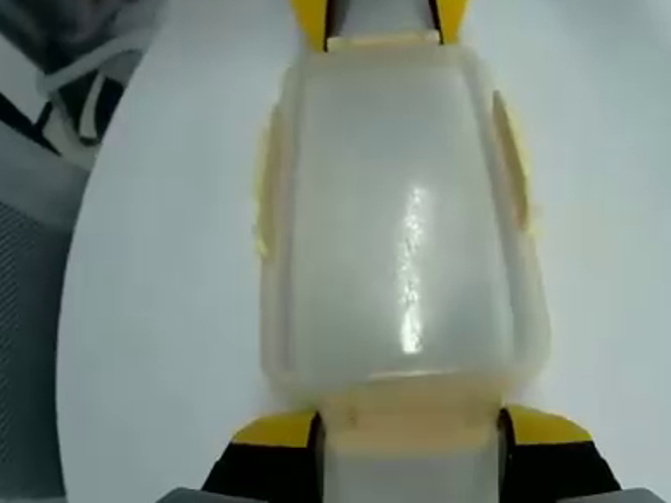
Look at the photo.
How far would I have to move to get from the container @ (x=402, y=237) to the latch there @ (x=377, y=38) in a straight line? Tell me briefly.
Answer:
roughly 12.1 cm
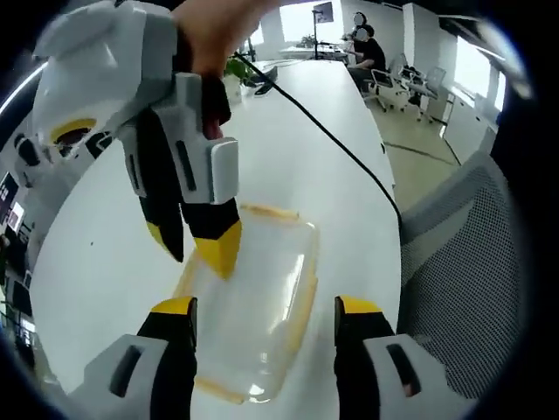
How far would I have to move to get from point (x=386, y=115) to the white table @ (x=288, y=131) in a straight line? Tell me briefly.
Answer:
roughly 245.5 cm
